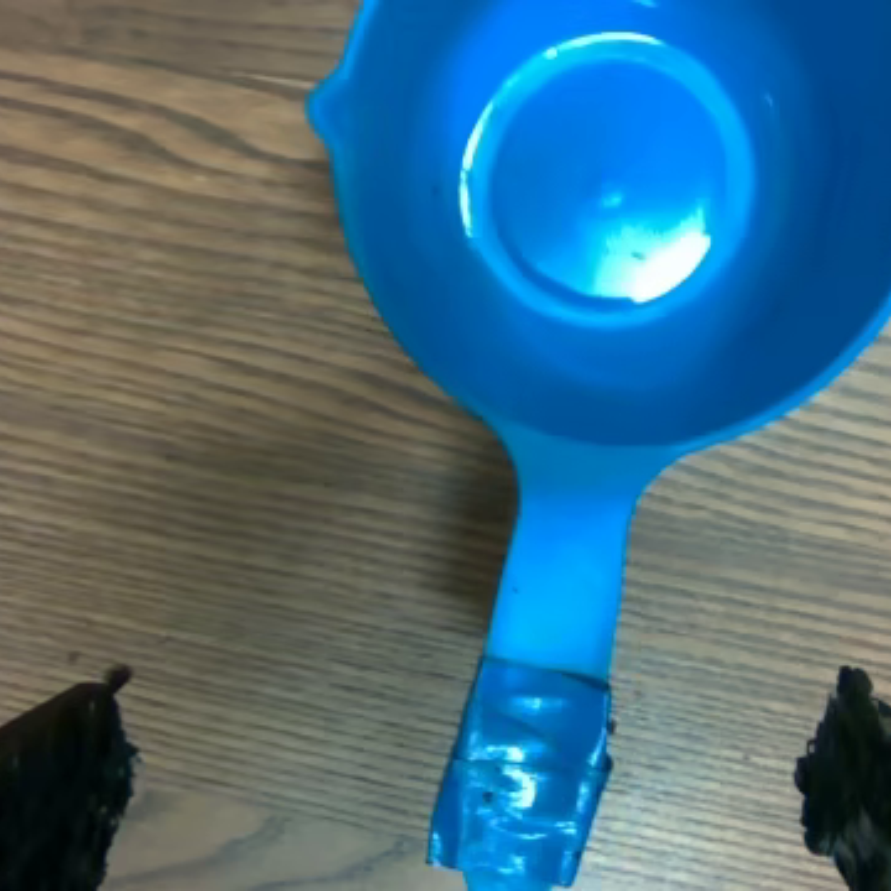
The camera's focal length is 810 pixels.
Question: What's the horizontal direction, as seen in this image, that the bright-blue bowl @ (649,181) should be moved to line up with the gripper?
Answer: left

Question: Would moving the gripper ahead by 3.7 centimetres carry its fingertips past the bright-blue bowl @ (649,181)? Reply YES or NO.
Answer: NO

